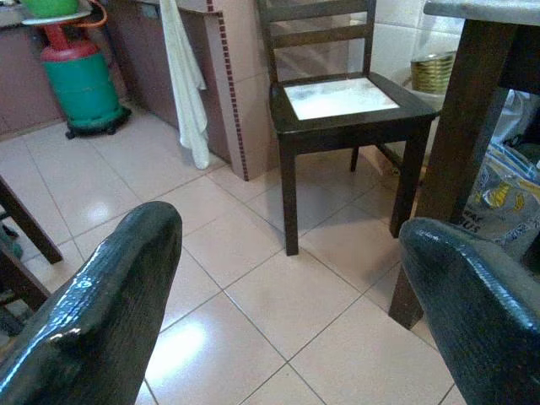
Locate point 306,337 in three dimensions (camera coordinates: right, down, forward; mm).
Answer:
(83, 348, 858)

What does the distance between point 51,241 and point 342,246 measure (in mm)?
917

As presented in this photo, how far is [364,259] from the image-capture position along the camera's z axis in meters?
1.027

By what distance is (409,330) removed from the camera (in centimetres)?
85.2

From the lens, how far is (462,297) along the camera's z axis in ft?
0.236

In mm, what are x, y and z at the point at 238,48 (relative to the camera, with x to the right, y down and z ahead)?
(-113, -484, 1105)

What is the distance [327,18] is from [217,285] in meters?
0.906

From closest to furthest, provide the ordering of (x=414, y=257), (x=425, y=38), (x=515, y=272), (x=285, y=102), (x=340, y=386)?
1. (x=515, y=272)
2. (x=414, y=257)
3. (x=340, y=386)
4. (x=285, y=102)
5. (x=425, y=38)

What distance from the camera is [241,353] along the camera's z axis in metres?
0.842

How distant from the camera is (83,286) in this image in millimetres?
62

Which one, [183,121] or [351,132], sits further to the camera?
[183,121]

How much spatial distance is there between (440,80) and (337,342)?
2.715 feet

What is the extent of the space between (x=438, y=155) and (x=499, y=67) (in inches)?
6.17

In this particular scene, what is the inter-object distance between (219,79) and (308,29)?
1.101ft

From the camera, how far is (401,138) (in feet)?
2.875

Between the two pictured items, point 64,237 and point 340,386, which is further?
point 64,237

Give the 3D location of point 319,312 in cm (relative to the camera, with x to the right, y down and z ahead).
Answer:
(12.1, 29.9, 90.5)

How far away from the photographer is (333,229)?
1133 millimetres

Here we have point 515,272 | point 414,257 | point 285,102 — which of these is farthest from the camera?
point 285,102

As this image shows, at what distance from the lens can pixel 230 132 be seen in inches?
50.84

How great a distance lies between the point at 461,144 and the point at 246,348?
2.171 ft

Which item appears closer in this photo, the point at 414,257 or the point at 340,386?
the point at 414,257

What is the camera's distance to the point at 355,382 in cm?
77.4
